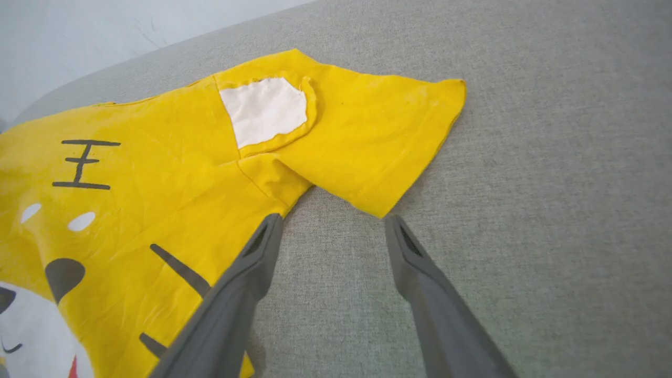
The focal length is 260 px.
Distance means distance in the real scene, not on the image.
(1) how far apart the point at (419, 259) and the point at (86, 289)
Solution: Approximately 19.1 cm
(2) The point at (419, 259) — depth?
Solution: Approximately 8.2 cm
(3) Quick one: depth of the point at (497, 197)?
Solution: Approximately 13.9 cm
(4) How far from the camera would you say the point at (91, 326) is?
Solution: Approximately 13.5 cm
(5) What is the distance between the camera and the point at (169, 327)?
Solution: Approximately 13.6 cm
(6) The point at (572, 162) is how far from the camera?
Solution: Approximately 13.7 cm
(7) If I'm looking through this camera, how far away is the point at (114, 83)?
Solution: Approximately 35.1 cm
